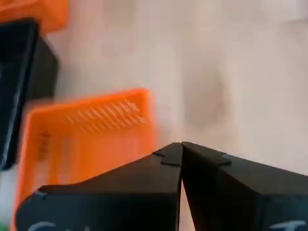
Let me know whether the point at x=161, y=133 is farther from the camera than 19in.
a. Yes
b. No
b
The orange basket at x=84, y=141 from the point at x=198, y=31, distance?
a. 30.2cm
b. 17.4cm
b
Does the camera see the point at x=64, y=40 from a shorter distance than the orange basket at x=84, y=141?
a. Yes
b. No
b
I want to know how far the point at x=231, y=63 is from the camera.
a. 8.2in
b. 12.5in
a
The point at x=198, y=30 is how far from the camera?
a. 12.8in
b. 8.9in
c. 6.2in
b
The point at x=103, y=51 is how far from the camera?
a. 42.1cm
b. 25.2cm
b
